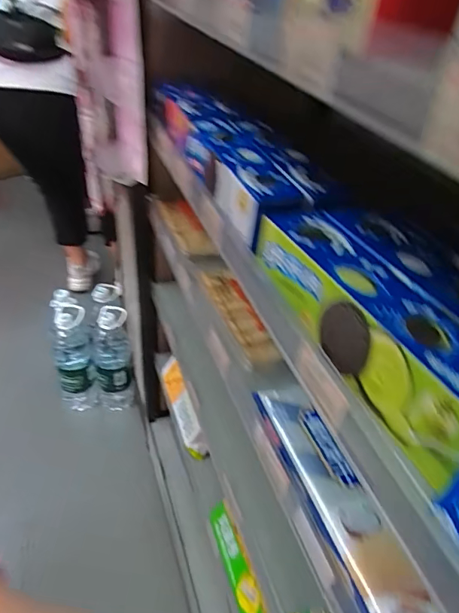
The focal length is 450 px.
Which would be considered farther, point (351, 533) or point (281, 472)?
point (281, 472)

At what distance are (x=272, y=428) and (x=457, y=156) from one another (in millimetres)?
295

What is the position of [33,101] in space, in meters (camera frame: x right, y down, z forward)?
(-0.487, -0.510, 1.112)

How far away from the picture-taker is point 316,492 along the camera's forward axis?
343 mm

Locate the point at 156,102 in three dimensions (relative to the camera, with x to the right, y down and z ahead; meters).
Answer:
(-0.101, -0.283, 0.619)

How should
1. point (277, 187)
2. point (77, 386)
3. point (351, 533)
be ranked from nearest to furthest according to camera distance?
point (351, 533) → point (277, 187) → point (77, 386)

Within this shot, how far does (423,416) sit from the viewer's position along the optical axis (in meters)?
0.232

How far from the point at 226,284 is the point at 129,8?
35.7cm

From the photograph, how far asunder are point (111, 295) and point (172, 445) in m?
0.460

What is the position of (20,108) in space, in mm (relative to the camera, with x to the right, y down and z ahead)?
(-534, -507, 1143)

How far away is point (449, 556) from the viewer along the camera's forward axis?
0.209 meters

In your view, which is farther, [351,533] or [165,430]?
[165,430]

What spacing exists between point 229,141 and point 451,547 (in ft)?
1.300

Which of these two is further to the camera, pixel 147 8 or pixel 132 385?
pixel 132 385

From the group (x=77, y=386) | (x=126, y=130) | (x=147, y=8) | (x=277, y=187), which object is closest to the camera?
(x=277, y=187)

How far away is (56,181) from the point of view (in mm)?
1346

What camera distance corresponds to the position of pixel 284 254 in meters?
0.326

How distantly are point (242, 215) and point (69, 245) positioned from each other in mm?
1374

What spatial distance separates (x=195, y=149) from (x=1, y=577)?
1.354 ft

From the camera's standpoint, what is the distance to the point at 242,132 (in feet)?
1.655

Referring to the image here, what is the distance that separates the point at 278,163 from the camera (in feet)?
1.412

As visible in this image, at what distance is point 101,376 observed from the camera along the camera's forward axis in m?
1.243

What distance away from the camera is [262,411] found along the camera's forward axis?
0.418m
